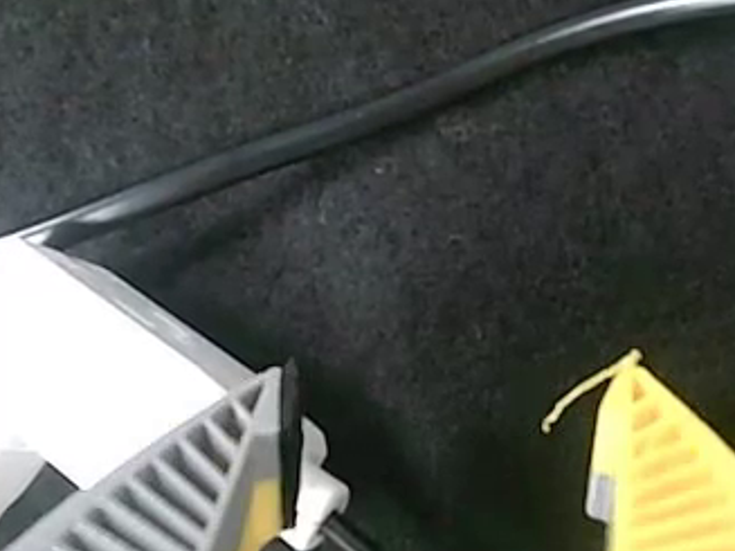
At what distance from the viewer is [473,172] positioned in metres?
0.147

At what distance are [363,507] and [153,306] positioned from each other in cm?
4.2

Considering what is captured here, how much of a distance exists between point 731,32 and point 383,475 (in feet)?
0.253

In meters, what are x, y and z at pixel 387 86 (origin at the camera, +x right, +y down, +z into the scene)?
(0.003, -0.028, 0.153)

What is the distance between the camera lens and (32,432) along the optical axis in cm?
14.0

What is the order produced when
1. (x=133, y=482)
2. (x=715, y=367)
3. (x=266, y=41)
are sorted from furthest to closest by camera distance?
(x=266, y=41), (x=715, y=367), (x=133, y=482)

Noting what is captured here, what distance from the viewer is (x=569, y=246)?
0.141 m

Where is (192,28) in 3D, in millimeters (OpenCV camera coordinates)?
(-29, -40, 165)

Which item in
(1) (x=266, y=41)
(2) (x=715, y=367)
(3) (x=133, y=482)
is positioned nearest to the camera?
(3) (x=133, y=482)

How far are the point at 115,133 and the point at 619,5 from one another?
8.2 cm

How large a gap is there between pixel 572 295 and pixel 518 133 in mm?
24

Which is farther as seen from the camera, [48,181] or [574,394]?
[48,181]

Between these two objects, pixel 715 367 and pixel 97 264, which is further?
pixel 97 264

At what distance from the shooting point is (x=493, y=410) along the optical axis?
0.466 feet

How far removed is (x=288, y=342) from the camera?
0.153 m

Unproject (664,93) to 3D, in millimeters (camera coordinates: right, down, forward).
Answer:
(40, -25, 140)

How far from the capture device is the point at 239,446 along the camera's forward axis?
0.109 m

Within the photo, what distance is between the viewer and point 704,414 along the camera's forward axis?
13.4 cm

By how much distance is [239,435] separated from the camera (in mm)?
114

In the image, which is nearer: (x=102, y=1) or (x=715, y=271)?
(x=715, y=271)

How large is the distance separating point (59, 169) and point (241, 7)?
0.135 ft

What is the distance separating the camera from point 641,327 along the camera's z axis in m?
0.137

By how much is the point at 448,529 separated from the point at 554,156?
0.176ft
